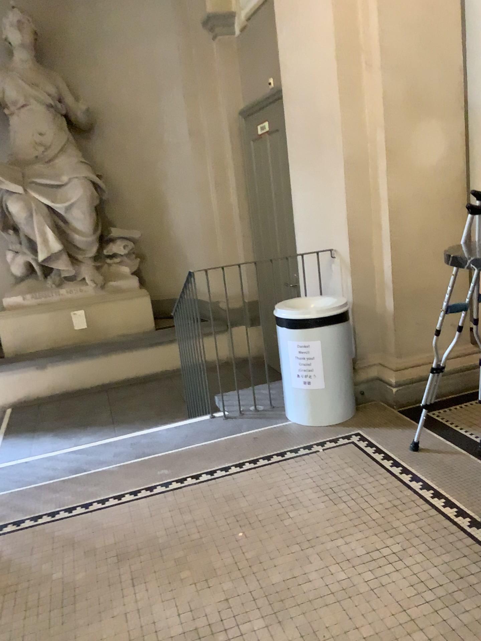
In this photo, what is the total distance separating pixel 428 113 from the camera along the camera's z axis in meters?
3.15

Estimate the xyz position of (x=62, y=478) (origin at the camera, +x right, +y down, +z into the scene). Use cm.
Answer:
(-98, 88, 295)

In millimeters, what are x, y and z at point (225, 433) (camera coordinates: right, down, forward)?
(-99, 709, 3314)

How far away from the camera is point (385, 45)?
3020 mm

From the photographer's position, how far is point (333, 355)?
10.4 ft

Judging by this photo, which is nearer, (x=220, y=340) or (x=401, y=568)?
(x=401, y=568)

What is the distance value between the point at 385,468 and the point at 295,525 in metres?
0.62

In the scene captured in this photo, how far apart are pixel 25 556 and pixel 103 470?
71cm

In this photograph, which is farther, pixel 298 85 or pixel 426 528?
pixel 298 85

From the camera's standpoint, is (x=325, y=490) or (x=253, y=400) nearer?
(x=325, y=490)

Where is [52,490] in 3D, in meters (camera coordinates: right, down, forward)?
(-1.00, 0.91, 2.83)

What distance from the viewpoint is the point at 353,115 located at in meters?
3.22

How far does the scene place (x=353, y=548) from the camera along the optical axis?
6.90ft

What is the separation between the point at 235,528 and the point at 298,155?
2.47 metres

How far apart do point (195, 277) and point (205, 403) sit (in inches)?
34.4

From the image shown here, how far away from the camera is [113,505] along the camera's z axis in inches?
104

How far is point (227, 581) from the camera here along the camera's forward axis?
6.59 feet

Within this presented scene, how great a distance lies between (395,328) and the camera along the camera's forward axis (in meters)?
3.36

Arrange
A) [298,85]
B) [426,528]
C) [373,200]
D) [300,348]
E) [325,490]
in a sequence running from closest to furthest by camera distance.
[426,528], [325,490], [300,348], [373,200], [298,85]

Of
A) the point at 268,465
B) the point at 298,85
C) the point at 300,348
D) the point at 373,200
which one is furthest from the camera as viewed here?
the point at 298,85

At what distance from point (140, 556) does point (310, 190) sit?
2.49m

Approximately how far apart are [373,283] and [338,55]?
1.37 metres

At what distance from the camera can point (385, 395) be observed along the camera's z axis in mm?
3365
